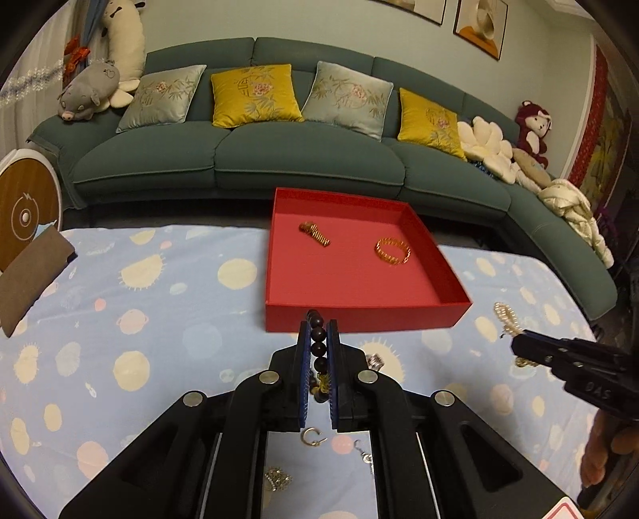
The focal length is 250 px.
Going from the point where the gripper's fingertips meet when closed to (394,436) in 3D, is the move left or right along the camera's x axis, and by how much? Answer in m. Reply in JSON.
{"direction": "right", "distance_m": 0.018}

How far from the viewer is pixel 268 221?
3.495ft

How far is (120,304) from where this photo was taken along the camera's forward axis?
22.4cm

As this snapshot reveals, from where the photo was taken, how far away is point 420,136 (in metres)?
1.079

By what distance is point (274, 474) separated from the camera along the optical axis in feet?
0.476

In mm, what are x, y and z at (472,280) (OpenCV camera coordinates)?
(263, 22, 373)

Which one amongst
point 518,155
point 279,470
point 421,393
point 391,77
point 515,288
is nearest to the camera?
point 279,470

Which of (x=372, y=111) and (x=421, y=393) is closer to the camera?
(x=421, y=393)

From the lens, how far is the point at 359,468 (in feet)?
0.521

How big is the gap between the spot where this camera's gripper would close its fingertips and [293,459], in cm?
12.9

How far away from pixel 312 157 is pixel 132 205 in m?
1.000

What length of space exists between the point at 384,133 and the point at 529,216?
87.4cm

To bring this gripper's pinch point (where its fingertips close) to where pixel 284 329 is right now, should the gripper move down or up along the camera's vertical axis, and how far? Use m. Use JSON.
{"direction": "down", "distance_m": 0.028}

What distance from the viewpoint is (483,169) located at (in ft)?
3.604

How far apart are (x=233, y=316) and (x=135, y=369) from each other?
12.6cm

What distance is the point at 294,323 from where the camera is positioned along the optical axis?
237 millimetres

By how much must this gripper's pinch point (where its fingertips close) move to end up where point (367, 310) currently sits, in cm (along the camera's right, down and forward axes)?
(4.5, 0.6, 10.4)

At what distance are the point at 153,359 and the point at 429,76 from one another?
184.1 centimetres

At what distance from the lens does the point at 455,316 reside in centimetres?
27.1

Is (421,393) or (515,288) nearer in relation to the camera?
(421,393)

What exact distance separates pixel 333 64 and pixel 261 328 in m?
1.366

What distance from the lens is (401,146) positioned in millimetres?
1015

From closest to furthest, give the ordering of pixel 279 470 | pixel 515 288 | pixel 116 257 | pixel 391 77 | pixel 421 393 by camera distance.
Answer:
pixel 279 470 → pixel 421 393 → pixel 116 257 → pixel 515 288 → pixel 391 77

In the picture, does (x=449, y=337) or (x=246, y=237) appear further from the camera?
(x=246, y=237)

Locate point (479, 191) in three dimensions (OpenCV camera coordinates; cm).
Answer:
(73.2, -35.9, 93.9)

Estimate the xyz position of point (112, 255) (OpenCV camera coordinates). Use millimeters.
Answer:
(-309, -19, 268)

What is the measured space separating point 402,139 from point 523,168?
108.5 centimetres
